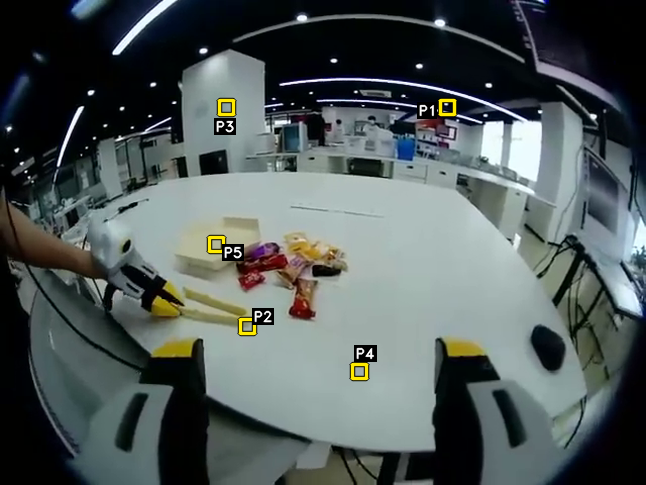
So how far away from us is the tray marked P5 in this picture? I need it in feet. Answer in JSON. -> {"value_ft": 1.5}
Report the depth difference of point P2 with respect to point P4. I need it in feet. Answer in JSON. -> {"value_ft": 0.2}
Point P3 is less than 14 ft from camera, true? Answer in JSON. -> {"value": true}
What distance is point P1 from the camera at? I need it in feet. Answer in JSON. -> {"value_ft": 14.6}
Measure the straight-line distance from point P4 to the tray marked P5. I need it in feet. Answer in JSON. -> {"value_ft": 1.3}
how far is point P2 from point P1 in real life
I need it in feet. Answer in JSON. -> {"value_ft": 23.6}
